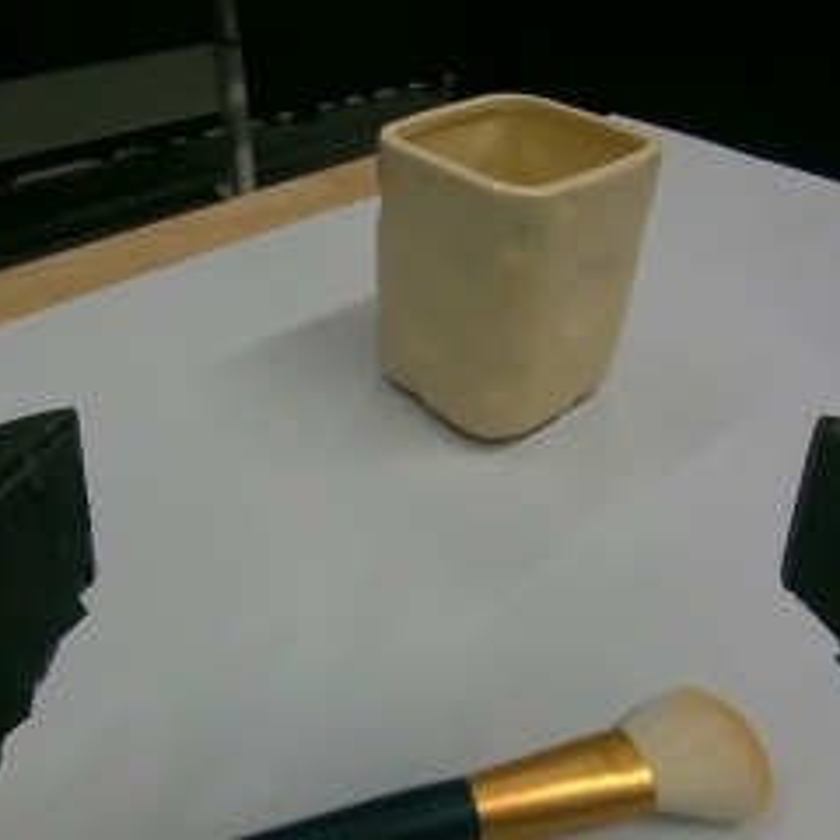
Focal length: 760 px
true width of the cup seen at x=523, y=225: 0.098 metres
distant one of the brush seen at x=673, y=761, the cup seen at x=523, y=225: the cup
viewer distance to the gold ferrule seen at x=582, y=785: 0.191 metres
